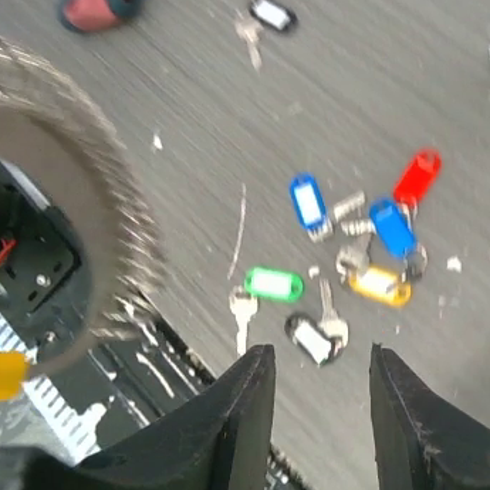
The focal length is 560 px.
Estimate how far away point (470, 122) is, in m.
0.417
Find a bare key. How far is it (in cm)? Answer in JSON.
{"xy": [243, 306], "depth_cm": 44.2}
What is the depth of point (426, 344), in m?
0.402
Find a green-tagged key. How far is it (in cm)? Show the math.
Pixel: (271, 284)
Edges: (246, 280), (302, 289)
Span in pixels = √((302 − 246)² + (289 − 280)²) = 57 px
Actual span ≈ 4.5 cm
Depth = focal length × actual span ÷ span in pixels = 560 × 4.5 ÷ 57 = 44.2 cm
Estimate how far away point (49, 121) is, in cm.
14.6
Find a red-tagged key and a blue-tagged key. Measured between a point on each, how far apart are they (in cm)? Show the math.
Red-tagged key: pixel (419, 175), depth ≈ 41.7 cm
Blue-tagged key: pixel (391, 227), depth ≈ 41.4 cm
Difference in the image plane ≈ 4.5 cm
Depth difference = 41.7 − 41.4 = 0.3 cm
Straight-line distance = √(difference in the image plane² + depth difference²) = √(4.5² + 0.3²) = 4.5 cm
